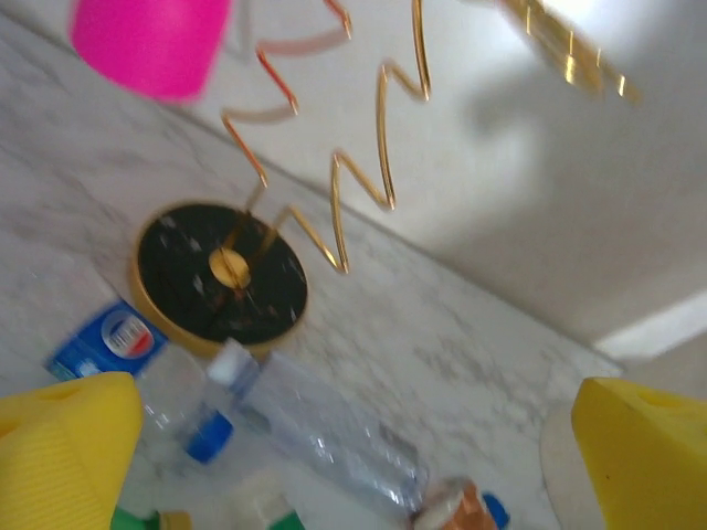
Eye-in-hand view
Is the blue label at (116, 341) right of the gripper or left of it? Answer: left
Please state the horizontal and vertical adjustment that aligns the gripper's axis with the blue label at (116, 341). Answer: left 0.138 metres and down 0.088 metres
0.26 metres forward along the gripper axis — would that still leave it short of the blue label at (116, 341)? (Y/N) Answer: N
